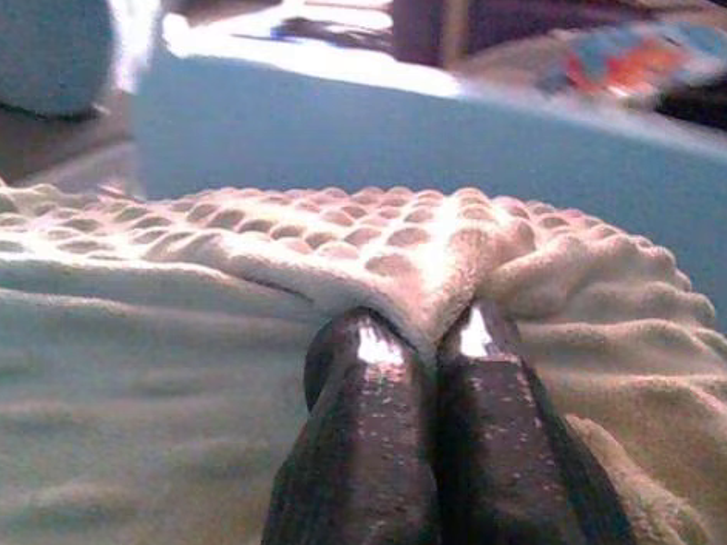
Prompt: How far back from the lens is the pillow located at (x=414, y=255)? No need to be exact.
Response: 0.11 metres

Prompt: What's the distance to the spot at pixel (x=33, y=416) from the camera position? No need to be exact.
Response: 0.10 metres

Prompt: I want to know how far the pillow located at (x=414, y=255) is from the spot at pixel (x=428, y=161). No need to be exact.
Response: 0.20 metres

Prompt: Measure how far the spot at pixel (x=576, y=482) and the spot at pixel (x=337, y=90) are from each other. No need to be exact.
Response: 0.28 metres

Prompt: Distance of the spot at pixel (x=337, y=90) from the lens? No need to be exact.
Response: 0.32 metres

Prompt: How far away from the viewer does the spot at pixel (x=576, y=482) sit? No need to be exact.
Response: 0.06 metres

